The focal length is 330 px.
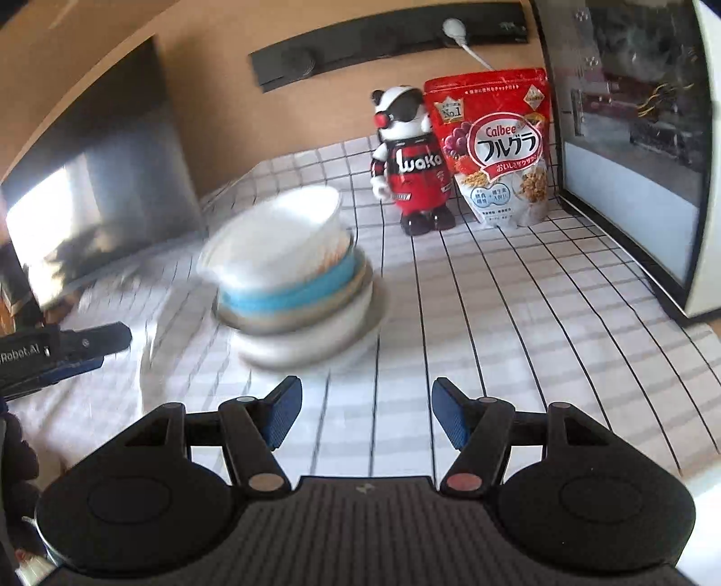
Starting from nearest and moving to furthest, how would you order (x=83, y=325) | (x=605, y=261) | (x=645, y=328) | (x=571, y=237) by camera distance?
(x=645, y=328)
(x=605, y=261)
(x=571, y=237)
(x=83, y=325)

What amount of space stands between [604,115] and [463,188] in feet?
0.805

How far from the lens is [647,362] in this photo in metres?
0.227

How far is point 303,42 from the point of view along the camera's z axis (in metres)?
0.442

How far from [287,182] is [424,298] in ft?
1.255

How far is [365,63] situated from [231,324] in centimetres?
48.2

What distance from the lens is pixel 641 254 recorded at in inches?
11.52

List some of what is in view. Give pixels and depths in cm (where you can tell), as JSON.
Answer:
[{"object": "glass-fronted oven", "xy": [631, 135]}, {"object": "red cereal bag", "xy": [496, 144], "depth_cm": 43.2}]

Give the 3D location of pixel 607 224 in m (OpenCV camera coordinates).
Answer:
(0.329, -0.110, 0.364)

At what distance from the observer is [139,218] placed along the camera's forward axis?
0.550 meters

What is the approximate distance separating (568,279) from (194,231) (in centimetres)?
60.3

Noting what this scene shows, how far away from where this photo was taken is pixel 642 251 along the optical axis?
11.46 inches

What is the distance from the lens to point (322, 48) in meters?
0.449

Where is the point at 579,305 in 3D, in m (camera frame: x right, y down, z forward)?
(0.230, 0.001, 0.312)

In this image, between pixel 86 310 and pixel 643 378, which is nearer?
pixel 643 378

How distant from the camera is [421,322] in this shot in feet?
1.194

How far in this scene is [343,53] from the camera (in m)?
0.452
